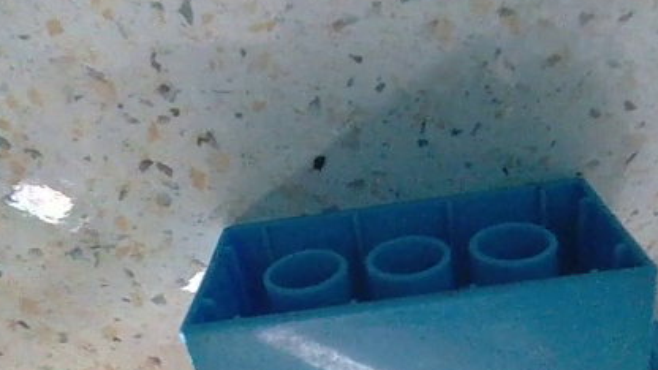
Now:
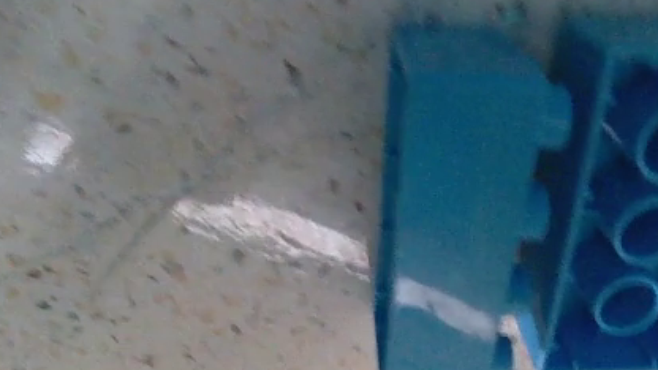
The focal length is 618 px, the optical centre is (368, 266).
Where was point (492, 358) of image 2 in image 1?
out of view
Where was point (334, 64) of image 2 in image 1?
out of view
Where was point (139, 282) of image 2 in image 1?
out of view
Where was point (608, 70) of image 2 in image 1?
out of view
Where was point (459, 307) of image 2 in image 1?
out of view
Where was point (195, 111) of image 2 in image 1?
out of view
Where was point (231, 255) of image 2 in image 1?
out of view
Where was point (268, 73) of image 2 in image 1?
out of view
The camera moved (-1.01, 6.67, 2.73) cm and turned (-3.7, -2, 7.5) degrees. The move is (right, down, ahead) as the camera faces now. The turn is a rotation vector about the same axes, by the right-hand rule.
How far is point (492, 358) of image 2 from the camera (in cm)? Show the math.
Same point in image 1: out of view, so can't triangulate
Depth ≈ 10.8 cm
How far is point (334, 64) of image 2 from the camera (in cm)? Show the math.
Same point in image 1: out of view, so can't triangulate
Depth ≈ 11.0 cm
